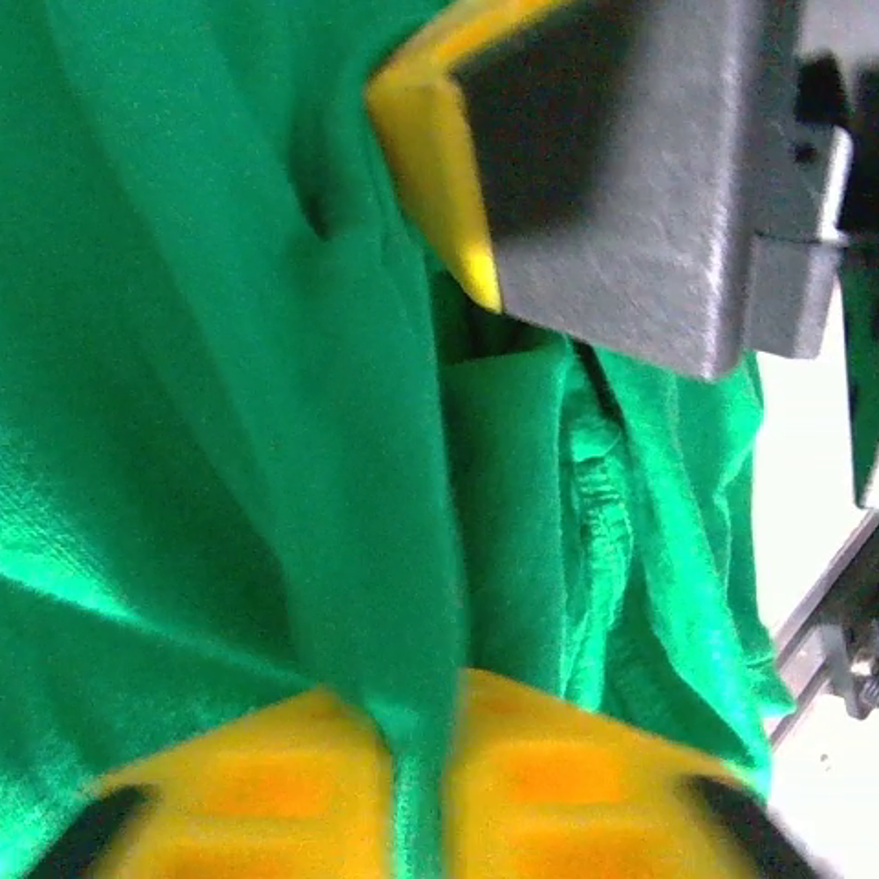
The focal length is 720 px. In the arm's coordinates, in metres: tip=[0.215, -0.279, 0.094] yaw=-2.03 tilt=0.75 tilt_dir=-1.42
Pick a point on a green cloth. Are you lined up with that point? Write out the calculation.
Green cloth: at (178, 449)
Spot straight below the gripper: (294, 640)
Gap right in the image ≈ -0.017 m
Gap up in the image ≈ 0.033 m
Image right, in the arm's axes = (cos(yaw), sin(yaw)) = (cos(-2.03), sin(-2.03)) = (-0.443, -0.896)
Image up, in the arm's axes = (-sin(yaw), cos(yaw)) = (0.896, -0.443)
Move = gap right × image right + gap up × image up = -0.017 × (-0.443, -0.896) + 0.033 × (0.896, -0.443) = (0.037, 0.001) m
New position = tip + move = (0.215, -0.279) + (0.037, 0.001) = (0.252, -0.278) m
Distance to move = √(0.037² + 0.001²) = 0.037 m
Lined up (within 0.02 m)? 0.037 ≥ 0.02, so no
